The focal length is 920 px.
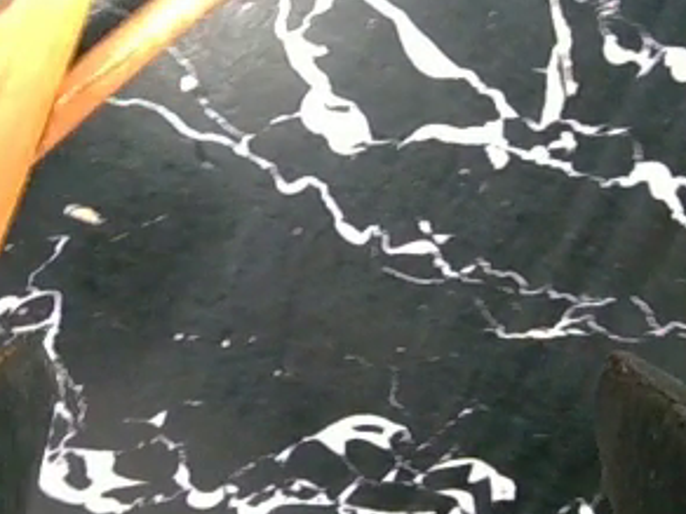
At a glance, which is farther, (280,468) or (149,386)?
(280,468)

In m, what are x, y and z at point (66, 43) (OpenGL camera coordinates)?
(-0.052, 0.040, -0.172)

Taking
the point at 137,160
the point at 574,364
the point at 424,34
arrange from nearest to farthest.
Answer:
the point at 137,160, the point at 424,34, the point at 574,364

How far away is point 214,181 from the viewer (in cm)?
21.4

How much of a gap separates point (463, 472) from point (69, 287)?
0.136 m

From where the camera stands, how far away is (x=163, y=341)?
0.727 feet

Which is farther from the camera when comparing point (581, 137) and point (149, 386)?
point (581, 137)

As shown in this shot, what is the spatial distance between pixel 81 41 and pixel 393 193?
0.284 feet

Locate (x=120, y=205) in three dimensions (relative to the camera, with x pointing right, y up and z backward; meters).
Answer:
(-0.050, 0.012, -0.206)

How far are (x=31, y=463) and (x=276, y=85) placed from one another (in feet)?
0.348

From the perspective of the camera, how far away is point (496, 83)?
0.240 m

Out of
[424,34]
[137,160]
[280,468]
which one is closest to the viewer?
[137,160]

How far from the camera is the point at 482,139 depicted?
0.244 m

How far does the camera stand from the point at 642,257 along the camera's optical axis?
28.4cm

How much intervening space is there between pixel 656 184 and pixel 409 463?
0.111 meters

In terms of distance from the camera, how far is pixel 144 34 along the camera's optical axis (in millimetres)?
187

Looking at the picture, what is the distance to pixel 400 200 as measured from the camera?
0.238 metres

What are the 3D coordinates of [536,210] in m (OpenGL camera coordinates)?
(0.054, 0.013, -0.260)

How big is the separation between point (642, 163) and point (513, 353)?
6.8 centimetres

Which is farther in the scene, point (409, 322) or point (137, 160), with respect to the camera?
point (409, 322)

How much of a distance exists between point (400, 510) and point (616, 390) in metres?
0.147

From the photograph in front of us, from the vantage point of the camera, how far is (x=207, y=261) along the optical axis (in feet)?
0.722

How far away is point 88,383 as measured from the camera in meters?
0.216
